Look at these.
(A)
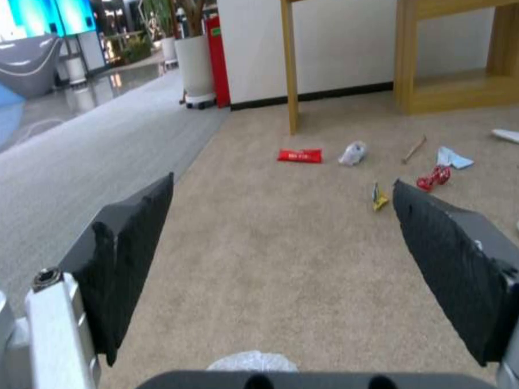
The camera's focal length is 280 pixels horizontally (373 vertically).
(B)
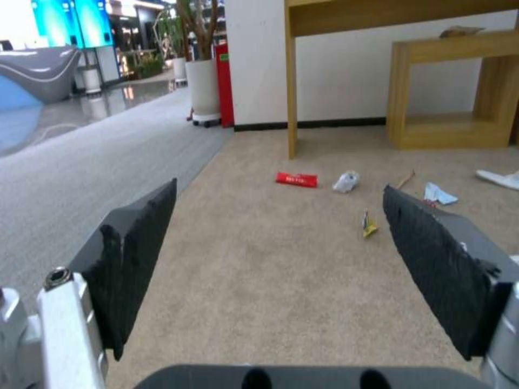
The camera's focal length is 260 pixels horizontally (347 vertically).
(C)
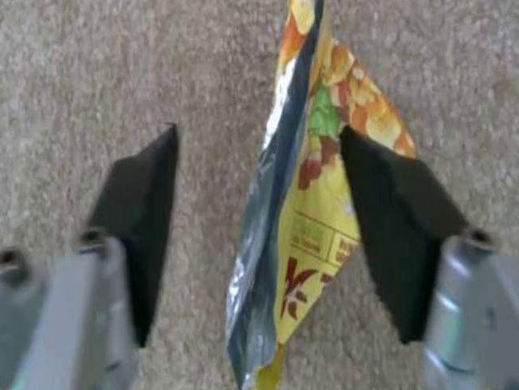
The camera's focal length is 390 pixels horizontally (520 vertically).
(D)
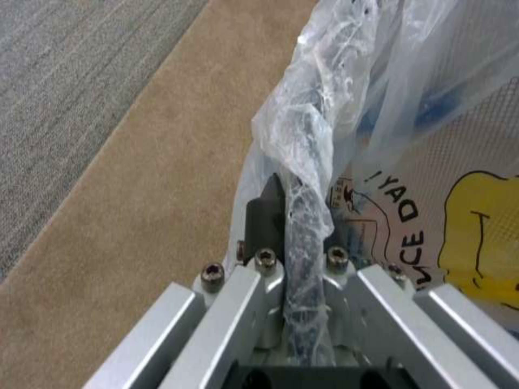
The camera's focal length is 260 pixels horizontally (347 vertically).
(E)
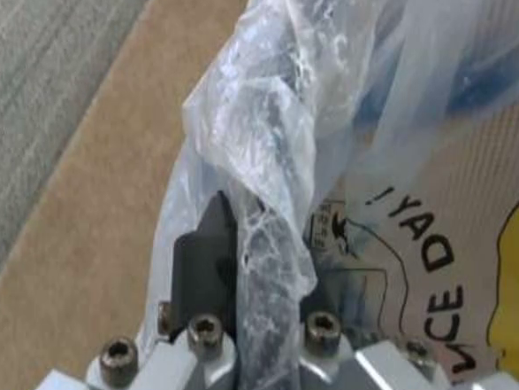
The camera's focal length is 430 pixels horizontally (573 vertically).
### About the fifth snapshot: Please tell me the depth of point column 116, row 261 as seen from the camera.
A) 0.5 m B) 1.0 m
A) 0.5 m

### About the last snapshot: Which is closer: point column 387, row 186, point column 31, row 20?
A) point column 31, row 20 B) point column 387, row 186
B) point column 387, row 186

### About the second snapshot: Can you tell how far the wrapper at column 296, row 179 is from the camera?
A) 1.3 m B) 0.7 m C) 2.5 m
A) 1.3 m

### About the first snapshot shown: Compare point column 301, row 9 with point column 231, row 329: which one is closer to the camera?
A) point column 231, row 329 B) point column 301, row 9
A) point column 231, row 329

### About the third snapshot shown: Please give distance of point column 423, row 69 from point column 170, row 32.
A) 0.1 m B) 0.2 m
A) 0.1 m

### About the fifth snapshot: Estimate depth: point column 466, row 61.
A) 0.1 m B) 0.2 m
B) 0.2 m

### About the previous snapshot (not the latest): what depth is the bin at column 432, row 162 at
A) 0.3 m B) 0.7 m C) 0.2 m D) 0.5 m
C) 0.2 m

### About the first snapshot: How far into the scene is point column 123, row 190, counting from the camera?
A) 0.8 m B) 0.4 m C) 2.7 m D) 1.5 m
D) 1.5 m

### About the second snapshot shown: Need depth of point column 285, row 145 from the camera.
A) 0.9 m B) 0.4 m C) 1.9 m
C) 1.9 m

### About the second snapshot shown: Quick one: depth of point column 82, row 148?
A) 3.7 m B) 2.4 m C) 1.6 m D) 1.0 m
B) 2.4 m

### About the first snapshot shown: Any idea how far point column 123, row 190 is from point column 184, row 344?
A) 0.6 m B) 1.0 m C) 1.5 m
B) 1.0 m

